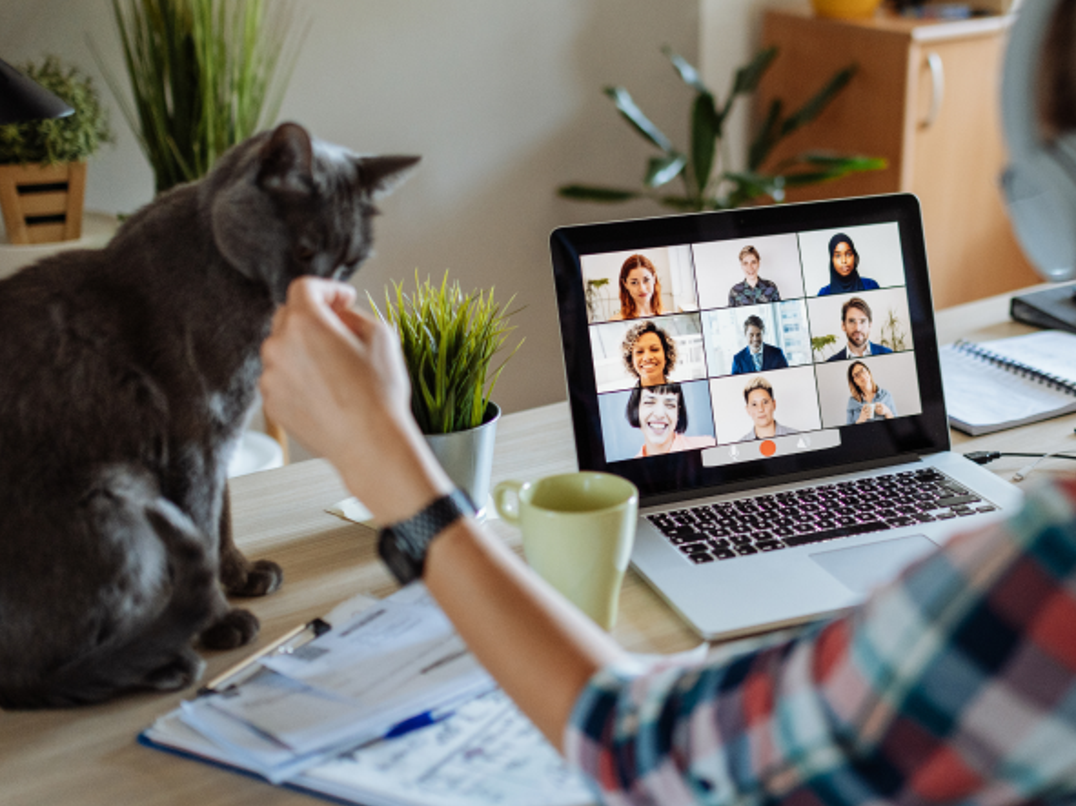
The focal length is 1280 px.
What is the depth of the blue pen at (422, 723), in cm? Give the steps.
Opposite edges: (384, 735), (453, 710)
True span parallel to the image plane ≈ 5.2 cm
Span in pixels = √((453 - 384)² + (735 - 710)²) = 73 px
Depth = focal length · true span / span in pixels = 1280 · 5.2 / 73 = 91.2 cm
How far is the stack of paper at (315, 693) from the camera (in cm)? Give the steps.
Opposite edges: (219, 747), (455, 629)
True span parallel to the image plane ≈ 19.1 cm
Span in pixels = √((455 - 219)² + (747 - 629)²) = 264 px
Depth = focal length · true span / span in pixels = 1280 · 19.1 / 264 = 92.6 cm
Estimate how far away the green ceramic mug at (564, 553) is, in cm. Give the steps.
Opposite edges: (605, 473), (606, 631)
True span parallel to the image plane ≈ 12.4 cm
Span in pixels = √((606 - 605)² + (631 - 473)²) = 158 px
Depth = focal length · true span / span in pixels = 1280 · 12.4 / 158 = 100.5 cm
